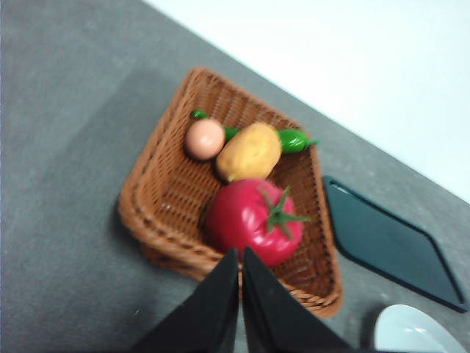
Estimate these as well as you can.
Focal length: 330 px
**For this frame, decide whether the end effector is aligned with the tomato at (255, 221) to within 3 centimeters. Return a boolean.**
false

**How far ahead along the tool axis is the yellow-brown fruit at (249, 151) from the TCP (cm)? A rough figure will do.**
about 23 centimeters

**Horizontal alignment with the basket at (158, 187) requires moving which way, left or right?**
left

